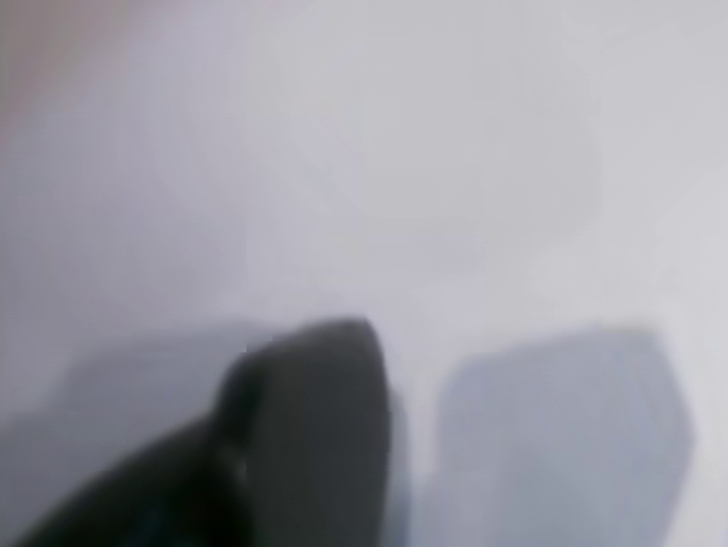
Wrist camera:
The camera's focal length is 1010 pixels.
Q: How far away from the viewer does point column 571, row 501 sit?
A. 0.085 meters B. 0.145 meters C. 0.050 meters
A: B. 0.145 meters
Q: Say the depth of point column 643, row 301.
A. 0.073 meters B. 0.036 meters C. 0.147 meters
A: C. 0.147 meters
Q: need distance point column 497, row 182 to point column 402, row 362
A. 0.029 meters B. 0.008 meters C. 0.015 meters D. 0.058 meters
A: A. 0.029 meters
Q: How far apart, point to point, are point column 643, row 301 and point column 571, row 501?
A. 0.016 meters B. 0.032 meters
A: B. 0.032 meters
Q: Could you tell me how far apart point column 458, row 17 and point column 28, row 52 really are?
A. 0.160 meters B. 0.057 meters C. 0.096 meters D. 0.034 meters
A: B. 0.057 meters
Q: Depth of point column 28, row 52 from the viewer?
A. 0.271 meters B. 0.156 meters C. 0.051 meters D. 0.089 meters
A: B. 0.156 meters
